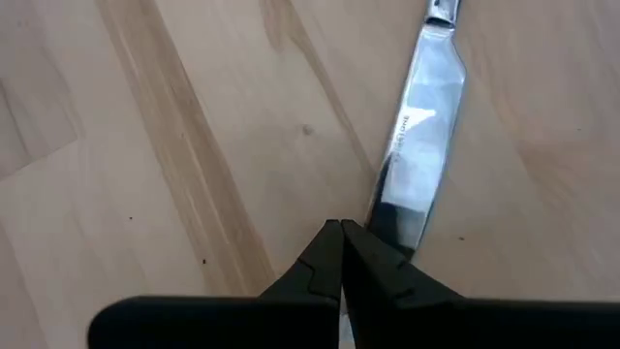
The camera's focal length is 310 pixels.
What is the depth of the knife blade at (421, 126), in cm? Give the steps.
Physical size ≈ 1.9 cm
Endpoints: (396, 120), (451, 135)
Apparent size = √((451 − 396)² + (135 − 120)²) = 57 px
Depth = focal length × physical size ÷ apparent size = 310 × 1.9 ÷ 57 = 10.3 cm
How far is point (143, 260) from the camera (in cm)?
11.4
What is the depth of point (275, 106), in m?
0.111
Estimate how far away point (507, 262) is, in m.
0.101
